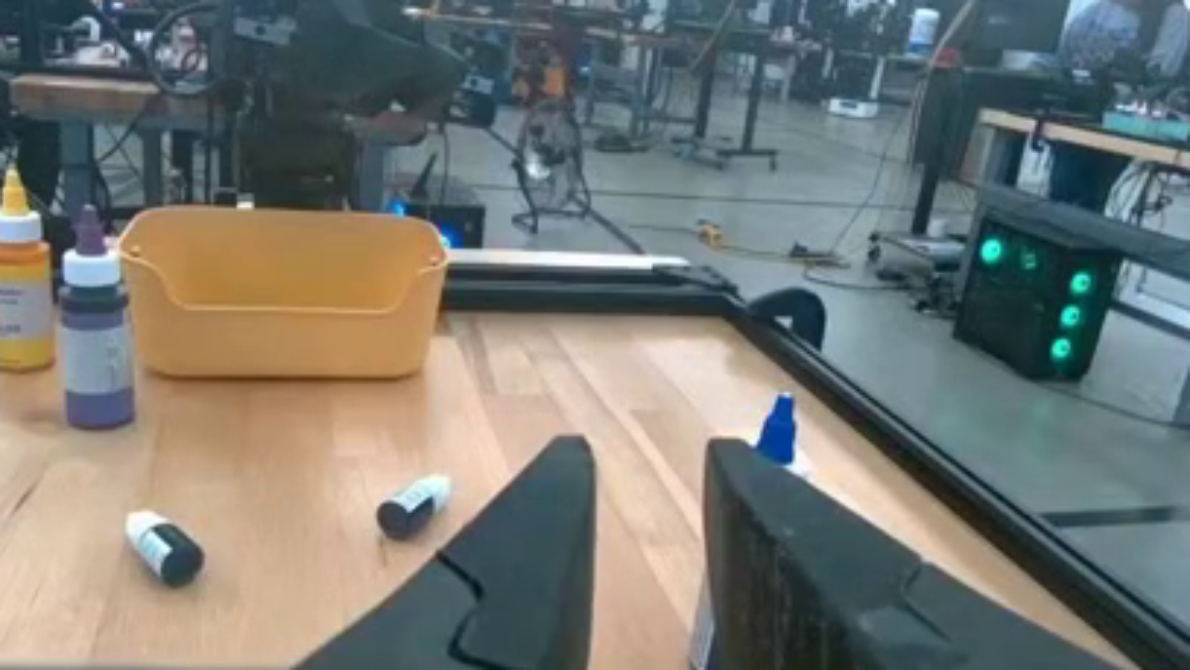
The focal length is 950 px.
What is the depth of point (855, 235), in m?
4.591
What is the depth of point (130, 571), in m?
0.399
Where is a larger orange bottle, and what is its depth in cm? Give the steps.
Pixel: (16, 238)
Opposite edges: (13, 171), (23, 369)
Span in pixels = √((23 - 13)² + (369 - 171)²) = 198 px
Real span ≈ 11.9 cm
Depth = focal length · real span / span in pixels = 950 · 11.9 / 198 = 57.1 cm
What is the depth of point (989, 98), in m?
3.518
